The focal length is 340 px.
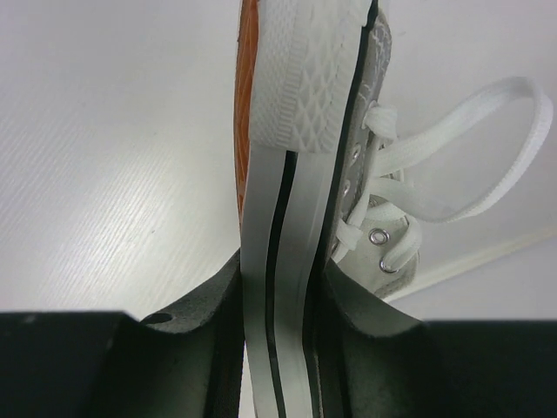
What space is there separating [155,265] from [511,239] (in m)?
0.410

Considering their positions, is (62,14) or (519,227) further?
(519,227)

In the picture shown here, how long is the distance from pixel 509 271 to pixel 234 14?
426mm

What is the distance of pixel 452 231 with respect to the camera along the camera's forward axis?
1.284 feet

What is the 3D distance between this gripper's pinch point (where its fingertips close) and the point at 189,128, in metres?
0.207

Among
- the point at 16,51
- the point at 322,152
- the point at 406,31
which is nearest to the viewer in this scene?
the point at 322,152

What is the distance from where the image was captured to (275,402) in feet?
0.405

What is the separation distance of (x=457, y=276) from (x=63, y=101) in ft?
1.449

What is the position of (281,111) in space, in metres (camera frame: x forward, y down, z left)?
(0.089, -0.026, 0.000)

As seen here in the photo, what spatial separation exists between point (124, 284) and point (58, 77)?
188 mm

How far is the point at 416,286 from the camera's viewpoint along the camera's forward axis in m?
0.387

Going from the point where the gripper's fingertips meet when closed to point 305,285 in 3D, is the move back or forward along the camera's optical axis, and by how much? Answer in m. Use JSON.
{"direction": "back", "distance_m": 0.041}

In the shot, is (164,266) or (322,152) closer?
(322,152)

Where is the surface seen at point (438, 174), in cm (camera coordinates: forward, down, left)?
(38.0, -4.0, -17.3)

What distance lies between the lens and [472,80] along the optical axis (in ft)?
1.240

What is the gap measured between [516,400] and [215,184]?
1.013 feet

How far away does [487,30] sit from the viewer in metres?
0.376

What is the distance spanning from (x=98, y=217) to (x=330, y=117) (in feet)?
0.913

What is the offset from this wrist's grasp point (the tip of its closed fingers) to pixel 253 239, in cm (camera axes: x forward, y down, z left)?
(-4.5, -1.0, 0.7)

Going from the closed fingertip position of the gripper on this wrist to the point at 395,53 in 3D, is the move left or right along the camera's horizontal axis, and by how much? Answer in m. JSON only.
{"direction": "right", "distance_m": 0.119}

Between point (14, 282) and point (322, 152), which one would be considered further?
point (14, 282)

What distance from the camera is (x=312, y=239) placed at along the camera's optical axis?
102 mm

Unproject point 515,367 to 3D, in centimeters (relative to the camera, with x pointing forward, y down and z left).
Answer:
(3.1, 1.4, -2.1)

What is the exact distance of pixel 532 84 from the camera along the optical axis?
396mm

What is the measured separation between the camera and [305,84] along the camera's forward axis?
0.283 ft

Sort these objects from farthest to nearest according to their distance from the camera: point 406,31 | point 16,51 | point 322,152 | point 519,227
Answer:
1. point 519,227
2. point 406,31
3. point 16,51
4. point 322,152

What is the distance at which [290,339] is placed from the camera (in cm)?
11.5
